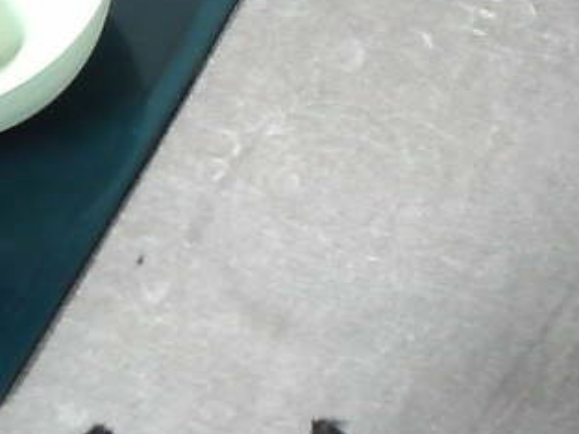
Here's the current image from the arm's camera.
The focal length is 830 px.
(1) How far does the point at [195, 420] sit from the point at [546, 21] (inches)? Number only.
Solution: 8.3
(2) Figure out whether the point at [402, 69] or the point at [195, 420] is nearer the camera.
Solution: point at [195, 420]
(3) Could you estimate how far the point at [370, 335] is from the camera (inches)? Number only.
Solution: 11.6
